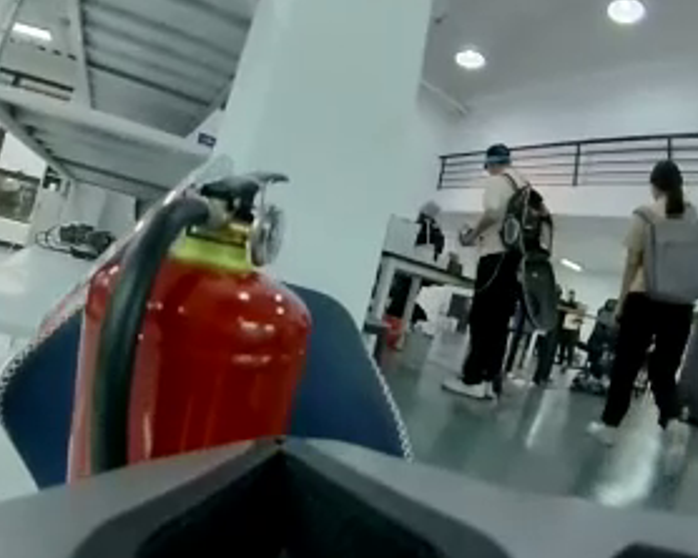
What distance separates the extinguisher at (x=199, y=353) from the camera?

14.9 centimeters

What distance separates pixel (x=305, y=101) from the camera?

49.4 centimeters

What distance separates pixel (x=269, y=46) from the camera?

48.7 centimeters

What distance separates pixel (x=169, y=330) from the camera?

14.5 centimeters

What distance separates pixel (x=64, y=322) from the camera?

31.9 centimeters

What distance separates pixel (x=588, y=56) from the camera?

501.1 centimeters

